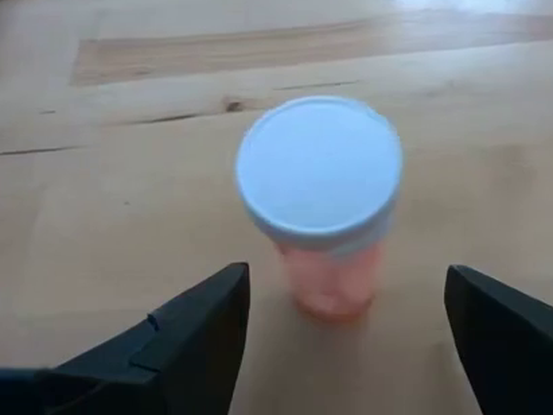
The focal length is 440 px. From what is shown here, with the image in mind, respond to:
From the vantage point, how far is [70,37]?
178 mm

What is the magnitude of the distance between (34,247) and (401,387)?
0.111 metres

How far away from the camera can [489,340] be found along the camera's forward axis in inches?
3.24

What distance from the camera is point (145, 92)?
6.25 inches

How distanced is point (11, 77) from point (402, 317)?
16.4cm

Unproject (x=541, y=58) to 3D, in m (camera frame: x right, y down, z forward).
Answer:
(0.091, -0.051, 0.141)

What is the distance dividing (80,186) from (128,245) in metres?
0.029

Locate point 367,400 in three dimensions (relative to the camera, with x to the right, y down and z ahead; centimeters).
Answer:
(2.2, 4.6, 10.2)

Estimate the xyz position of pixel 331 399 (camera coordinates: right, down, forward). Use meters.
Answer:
(0.013, 0.046, 0.103)

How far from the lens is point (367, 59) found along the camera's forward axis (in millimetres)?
151

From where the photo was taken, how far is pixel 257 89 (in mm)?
152

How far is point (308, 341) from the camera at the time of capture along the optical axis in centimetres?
11.0

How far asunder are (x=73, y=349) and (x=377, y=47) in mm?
135

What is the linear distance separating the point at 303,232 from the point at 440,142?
8.3 centimetres

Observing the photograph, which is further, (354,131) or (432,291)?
(432,291)

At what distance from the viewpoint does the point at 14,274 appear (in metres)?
0.132

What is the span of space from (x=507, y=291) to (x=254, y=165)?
0.187 ft

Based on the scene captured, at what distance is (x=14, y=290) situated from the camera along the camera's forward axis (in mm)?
130

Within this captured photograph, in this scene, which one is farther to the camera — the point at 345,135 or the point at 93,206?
the point at 93,206

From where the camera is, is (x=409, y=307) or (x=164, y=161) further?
(x=164, y=161)

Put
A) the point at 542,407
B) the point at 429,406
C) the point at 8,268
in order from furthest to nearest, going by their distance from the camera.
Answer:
the point at 8,268 → the point at 429,406 → the point at 542,407

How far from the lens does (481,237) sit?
0.116 metres

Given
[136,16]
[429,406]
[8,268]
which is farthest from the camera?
[136,16]
